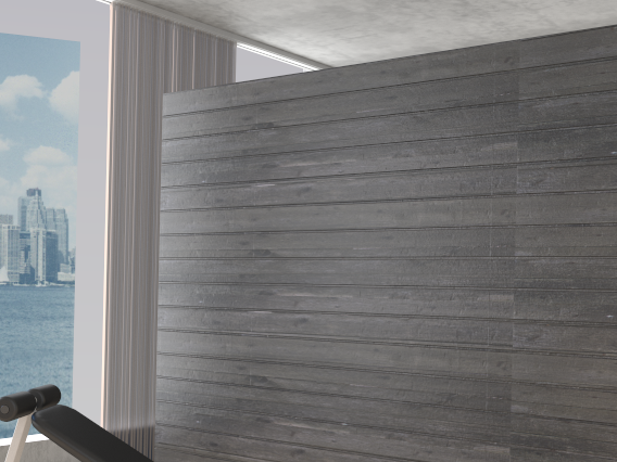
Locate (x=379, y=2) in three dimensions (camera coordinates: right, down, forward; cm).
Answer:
(40, -130, 564)

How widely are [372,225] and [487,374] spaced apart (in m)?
0.85

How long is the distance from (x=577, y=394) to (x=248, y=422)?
5.39 feet

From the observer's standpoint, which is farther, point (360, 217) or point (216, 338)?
point (216, 338)

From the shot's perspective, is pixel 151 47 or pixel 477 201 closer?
pixel 477 201

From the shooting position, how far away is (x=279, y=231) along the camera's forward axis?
183 inches

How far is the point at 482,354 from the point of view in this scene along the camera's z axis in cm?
400

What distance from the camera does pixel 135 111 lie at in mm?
5609

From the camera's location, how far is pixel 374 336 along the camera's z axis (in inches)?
169

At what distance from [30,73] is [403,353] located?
3157 cm

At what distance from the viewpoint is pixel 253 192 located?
4751 millimetres

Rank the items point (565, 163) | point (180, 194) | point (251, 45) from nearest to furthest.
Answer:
point (565, 163) → point (180, 194) → point (251, 45)

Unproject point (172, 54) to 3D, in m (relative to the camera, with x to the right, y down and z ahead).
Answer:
(-0.83, -1.07, 5.89)

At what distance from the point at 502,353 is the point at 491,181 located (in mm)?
703

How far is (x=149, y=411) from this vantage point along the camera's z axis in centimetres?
567

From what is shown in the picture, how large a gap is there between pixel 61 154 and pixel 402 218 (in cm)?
3102

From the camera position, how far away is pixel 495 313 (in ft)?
13.1

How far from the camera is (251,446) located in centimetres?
466

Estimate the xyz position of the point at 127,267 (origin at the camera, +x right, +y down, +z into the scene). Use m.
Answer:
(-1.05, 0.21, 5.53)

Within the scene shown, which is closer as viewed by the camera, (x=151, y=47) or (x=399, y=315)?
(x=399, y=315)

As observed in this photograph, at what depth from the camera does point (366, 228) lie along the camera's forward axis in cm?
436

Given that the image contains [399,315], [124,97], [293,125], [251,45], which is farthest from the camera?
[251,45]

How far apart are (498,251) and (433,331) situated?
1.45 ft
